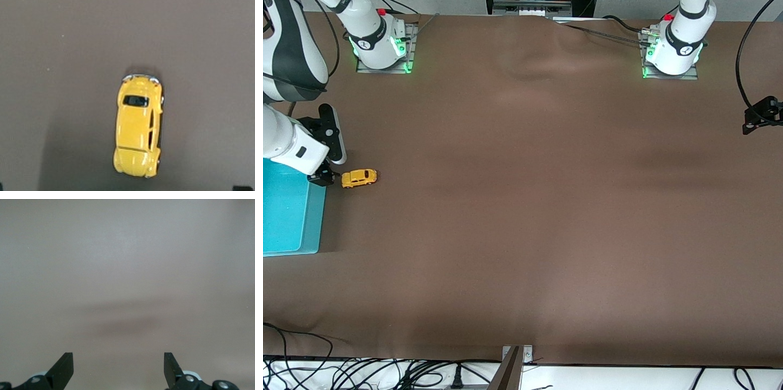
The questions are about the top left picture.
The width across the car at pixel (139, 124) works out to 47 mm.
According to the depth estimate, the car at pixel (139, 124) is 386 mm from the camera.
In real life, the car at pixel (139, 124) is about 107 mm long.
